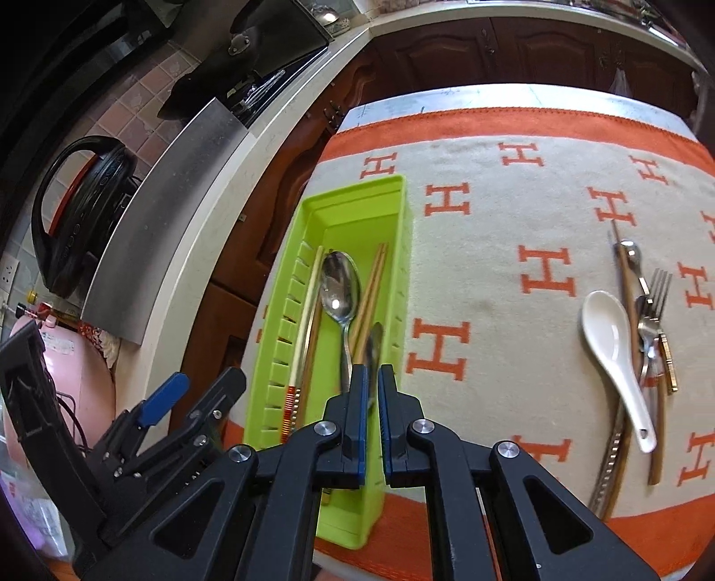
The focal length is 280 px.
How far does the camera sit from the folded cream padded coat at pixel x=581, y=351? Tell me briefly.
No folded cream padded coat in view, so I can't say.
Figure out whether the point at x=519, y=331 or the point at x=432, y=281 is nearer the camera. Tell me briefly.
The point at x=519, y=331 is the nearer one.
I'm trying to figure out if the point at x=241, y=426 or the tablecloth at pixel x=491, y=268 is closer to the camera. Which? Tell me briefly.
The tablecloth at pixel x=491, y=268, by the look of it.
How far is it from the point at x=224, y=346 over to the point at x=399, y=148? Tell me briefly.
Around 35.2 cm.
